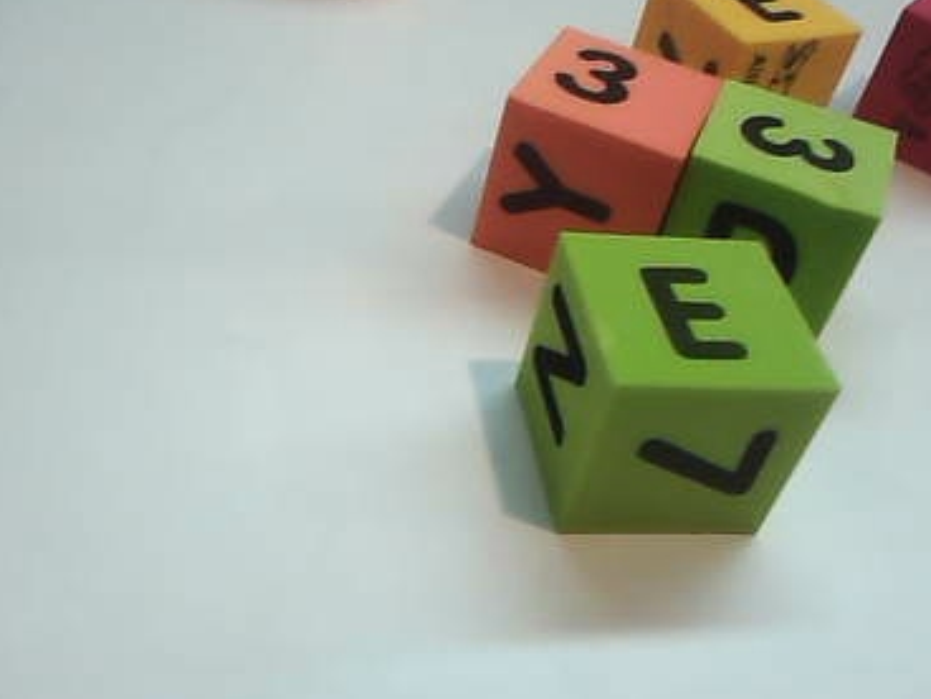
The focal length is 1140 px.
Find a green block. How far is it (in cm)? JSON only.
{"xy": [676, 386], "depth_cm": 23.5}
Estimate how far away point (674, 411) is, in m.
0.240
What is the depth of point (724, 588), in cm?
26.0
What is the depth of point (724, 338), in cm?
24.8
